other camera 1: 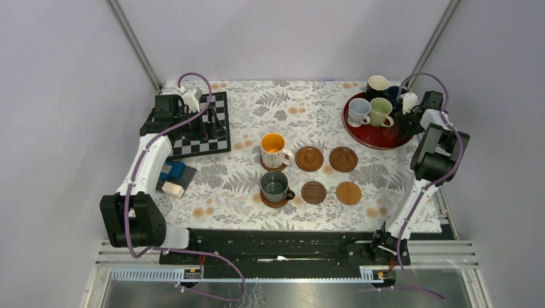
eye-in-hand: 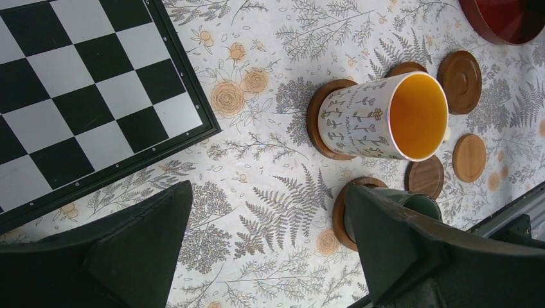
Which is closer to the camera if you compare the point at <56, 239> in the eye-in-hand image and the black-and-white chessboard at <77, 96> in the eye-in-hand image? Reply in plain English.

It's the point at <56, 239> in the eye-in-hand image.

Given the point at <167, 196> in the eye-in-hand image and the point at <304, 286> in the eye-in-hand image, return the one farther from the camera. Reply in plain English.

The point at <304, 286> in the eye-in-hand image is the more distant one.

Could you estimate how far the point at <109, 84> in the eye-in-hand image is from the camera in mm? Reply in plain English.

The camera is 248 mm from the point at <109, 84> in the eye-in-hand image.

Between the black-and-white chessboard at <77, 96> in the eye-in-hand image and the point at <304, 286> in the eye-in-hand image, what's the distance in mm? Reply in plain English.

It's about 342 mm.

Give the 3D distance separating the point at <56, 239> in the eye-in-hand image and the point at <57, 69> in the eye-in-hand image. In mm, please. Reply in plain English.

That's roughly 223 mm.

